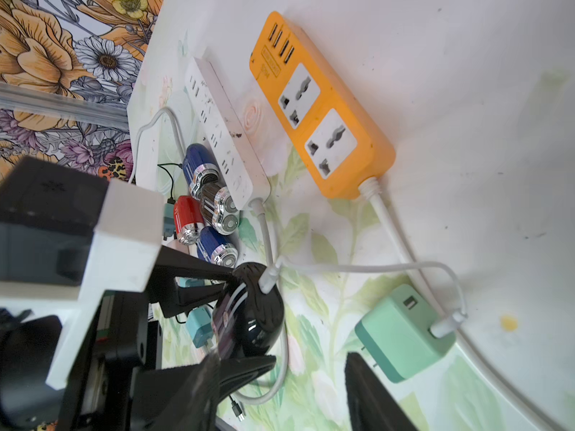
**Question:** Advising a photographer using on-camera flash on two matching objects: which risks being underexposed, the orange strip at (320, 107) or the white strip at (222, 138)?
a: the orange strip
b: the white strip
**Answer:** b: the white strip

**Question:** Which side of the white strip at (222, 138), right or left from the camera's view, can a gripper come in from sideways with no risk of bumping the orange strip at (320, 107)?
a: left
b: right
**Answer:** a: left

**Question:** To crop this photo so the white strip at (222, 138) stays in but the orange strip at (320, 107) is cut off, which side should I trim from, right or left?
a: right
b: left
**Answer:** a: right

